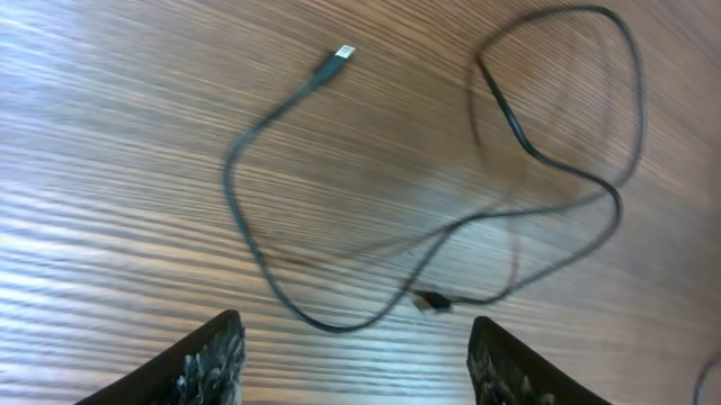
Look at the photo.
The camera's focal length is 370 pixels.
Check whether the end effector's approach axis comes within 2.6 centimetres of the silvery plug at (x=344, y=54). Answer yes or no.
No.

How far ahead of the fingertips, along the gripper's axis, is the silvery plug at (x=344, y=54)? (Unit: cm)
13.4

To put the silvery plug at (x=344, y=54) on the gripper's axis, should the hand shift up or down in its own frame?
up

